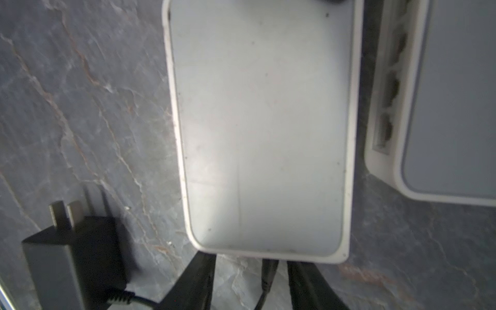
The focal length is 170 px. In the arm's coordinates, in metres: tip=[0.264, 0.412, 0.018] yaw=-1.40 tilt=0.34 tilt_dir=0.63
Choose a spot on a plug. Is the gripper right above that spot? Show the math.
Plug: pixel (73, 252)
Going straight down, the gripper lands at: (250, 240)
Offset right in the image ~ -0.091 m
Offset up in the image ~ 0.000 m
Image right, in the arm's axes = (cos(yaw), sin(yaw)) = (cos(-1.40), sin(-1.40)) = (0.170, -0.985)
Image up, in the arm's axes = (-sin(yaw), cos(yaw)) = (0.985, 0.170)
Move = offset right * image right + offset up * image up = -0.091 * (0.170, -0.985) + 0.000 * (0.985, 0.170) = (-0.015, 0.090) m
Target = tip + move = (0.264, 0.412) + (-0.015, 0.090) = (0.249, 0.502) m
Distance to move = sqrt((-0.015)**2 + 0.090**2) = 0.091 m
Lined up (within 0.02 m)? 0.091 >= 0.02, so no
